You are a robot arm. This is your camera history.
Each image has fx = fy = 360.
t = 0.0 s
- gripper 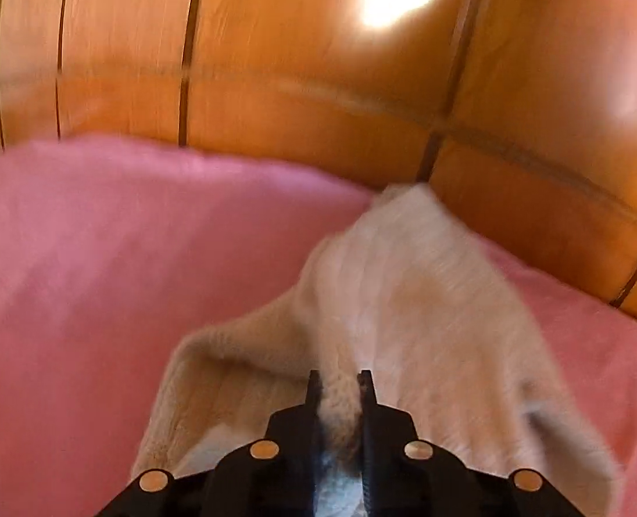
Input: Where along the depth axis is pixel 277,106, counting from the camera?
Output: 509mm
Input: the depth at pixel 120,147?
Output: 565mm
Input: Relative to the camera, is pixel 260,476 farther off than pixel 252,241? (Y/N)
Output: N
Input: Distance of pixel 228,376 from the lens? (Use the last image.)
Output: 228mm
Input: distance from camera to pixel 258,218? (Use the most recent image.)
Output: 434mm
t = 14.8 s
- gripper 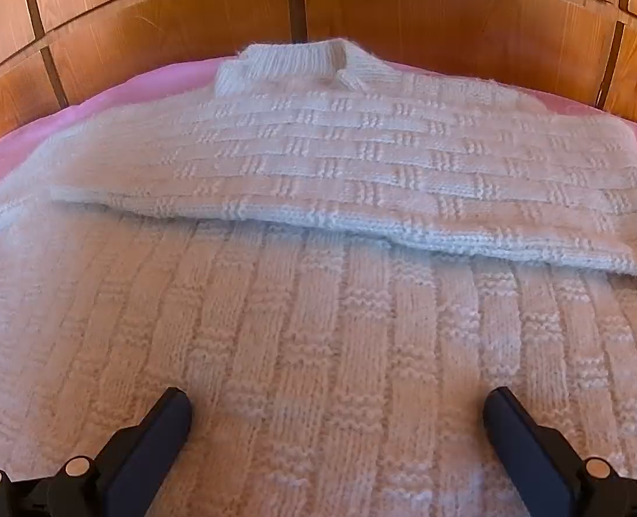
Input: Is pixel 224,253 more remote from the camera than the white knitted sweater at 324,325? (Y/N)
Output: Y
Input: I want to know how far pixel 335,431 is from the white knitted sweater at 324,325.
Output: 35mm
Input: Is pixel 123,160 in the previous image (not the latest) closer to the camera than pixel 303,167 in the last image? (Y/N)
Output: N
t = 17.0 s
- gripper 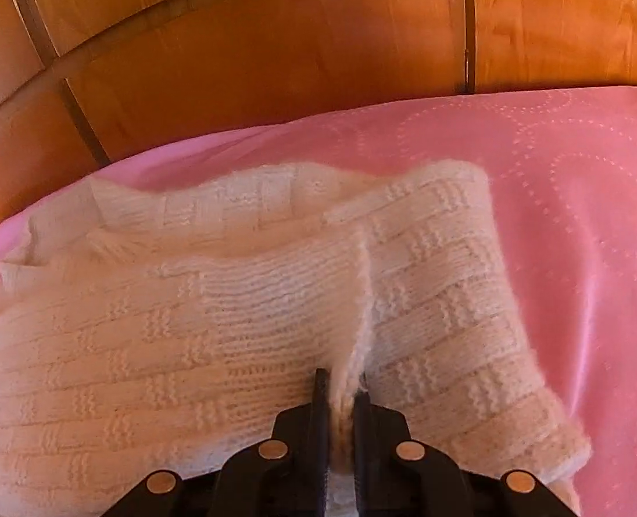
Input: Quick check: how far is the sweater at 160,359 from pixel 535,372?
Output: 135mm
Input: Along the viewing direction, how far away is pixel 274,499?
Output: 64mm
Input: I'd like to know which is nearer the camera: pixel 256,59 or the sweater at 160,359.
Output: the sweater at 160,359
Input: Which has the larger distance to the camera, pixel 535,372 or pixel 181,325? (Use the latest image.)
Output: pixel 181,325
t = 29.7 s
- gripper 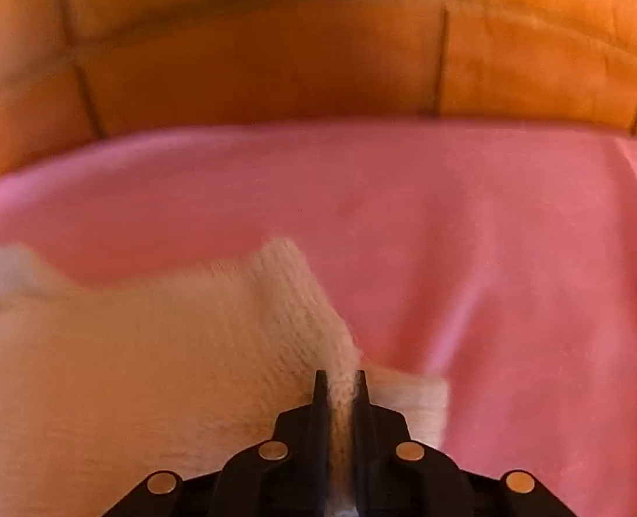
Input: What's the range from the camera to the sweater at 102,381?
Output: 125mm
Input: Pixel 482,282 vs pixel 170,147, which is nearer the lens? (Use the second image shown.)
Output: pixel 482,282
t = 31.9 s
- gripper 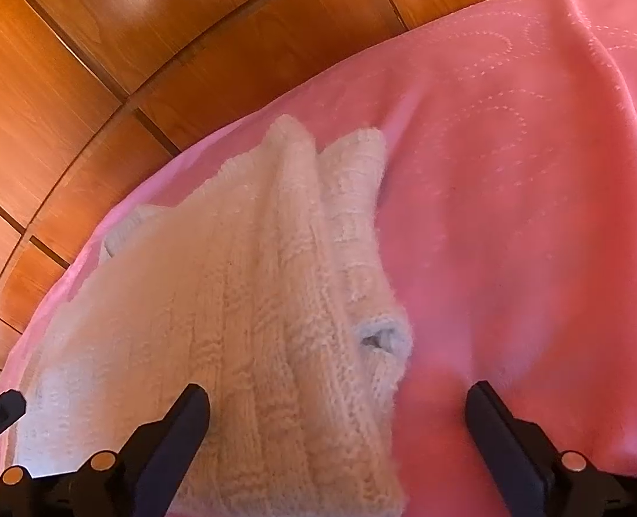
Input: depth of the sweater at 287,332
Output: 121mm
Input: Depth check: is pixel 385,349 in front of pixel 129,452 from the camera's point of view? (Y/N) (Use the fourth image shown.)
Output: N
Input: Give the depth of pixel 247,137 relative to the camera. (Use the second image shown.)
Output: 185mm
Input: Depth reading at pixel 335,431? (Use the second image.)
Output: 96mm
